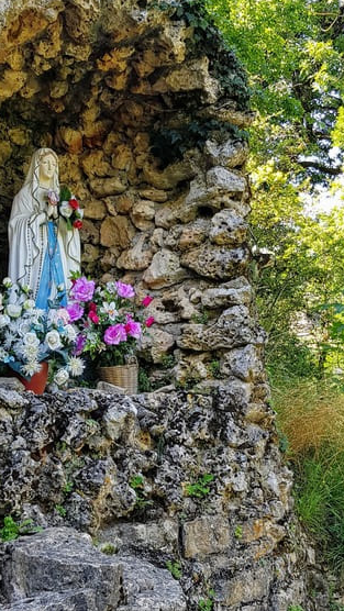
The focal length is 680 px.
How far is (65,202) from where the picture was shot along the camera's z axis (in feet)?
16.3

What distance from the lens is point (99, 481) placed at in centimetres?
357

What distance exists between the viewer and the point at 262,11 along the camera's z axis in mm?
10084

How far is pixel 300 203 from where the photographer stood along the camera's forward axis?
28.8ft

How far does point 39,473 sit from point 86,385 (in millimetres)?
1164

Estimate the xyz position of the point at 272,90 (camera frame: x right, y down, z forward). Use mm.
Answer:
(1393, -2941, 9948)

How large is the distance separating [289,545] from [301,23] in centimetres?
851

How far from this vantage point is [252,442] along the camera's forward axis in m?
4.57

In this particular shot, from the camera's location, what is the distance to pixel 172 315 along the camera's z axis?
17.1ft

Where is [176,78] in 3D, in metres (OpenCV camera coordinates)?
(0.03, -1.64, 5.28)

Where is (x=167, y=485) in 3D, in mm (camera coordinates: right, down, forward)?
(-27, 1060, 3928)

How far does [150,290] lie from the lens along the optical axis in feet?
17.6

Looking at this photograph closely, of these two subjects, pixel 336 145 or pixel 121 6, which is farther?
pixel 336 145

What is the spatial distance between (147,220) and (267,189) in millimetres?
3732

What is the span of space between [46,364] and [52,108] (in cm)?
225

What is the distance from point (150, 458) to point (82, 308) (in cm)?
116

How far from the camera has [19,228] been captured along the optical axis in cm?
485

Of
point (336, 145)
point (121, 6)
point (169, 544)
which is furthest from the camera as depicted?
point (336, 145)

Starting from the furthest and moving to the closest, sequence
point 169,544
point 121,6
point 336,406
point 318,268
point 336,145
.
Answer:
point 336,145 → point 318,268 → point 336,406 → point 121,6 → point 169,544

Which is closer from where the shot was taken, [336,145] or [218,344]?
[218,344]

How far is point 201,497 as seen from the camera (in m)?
4.09

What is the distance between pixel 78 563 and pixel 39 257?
2382 mm
